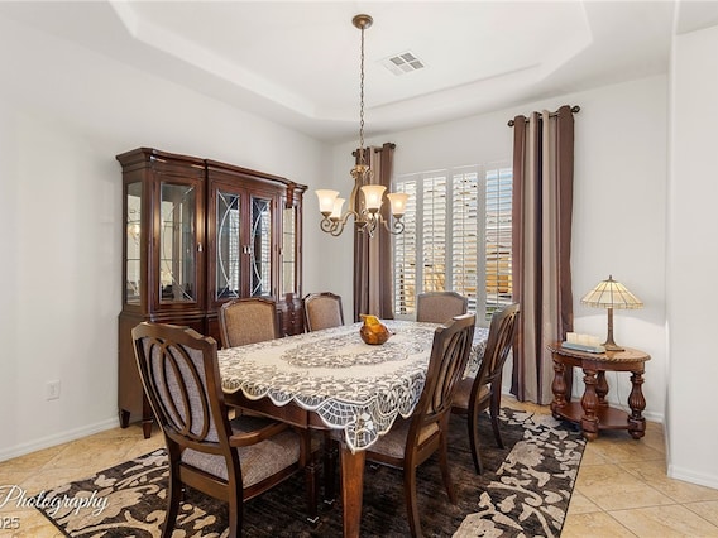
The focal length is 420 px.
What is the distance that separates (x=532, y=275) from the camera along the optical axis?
12.4 ft

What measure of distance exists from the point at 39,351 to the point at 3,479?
2.57ft

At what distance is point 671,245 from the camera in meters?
2.51

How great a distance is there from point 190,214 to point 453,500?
8.86 ft

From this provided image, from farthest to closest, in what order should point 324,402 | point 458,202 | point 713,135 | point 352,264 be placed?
point 352,264, point 458,202, point 713,135, point 324,402

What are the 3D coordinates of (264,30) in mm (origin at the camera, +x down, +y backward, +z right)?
(-1701, -2983, -673)

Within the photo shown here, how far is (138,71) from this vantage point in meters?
3.34

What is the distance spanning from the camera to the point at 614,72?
11.0 ft

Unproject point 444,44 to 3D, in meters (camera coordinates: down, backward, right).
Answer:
(-1.69, -3.17, 0.64)

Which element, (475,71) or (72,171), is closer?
(72,171)

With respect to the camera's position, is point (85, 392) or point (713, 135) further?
point (85, 392)

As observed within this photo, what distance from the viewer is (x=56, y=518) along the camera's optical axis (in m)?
2.02

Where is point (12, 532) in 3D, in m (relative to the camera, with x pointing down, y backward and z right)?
(1.22, -1.92, -1.61)

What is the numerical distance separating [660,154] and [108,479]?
4524 mm

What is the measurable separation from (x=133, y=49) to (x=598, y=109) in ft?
12.3

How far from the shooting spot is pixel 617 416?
317 cm

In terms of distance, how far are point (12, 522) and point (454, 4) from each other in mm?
3766

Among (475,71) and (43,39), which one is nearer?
(43,39)

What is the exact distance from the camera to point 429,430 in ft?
6.69

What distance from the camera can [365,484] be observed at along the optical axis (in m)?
2.35

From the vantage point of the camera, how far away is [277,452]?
1.78m

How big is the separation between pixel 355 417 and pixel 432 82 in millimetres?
3277

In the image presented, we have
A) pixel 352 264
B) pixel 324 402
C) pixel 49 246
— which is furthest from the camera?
pixel 352 264
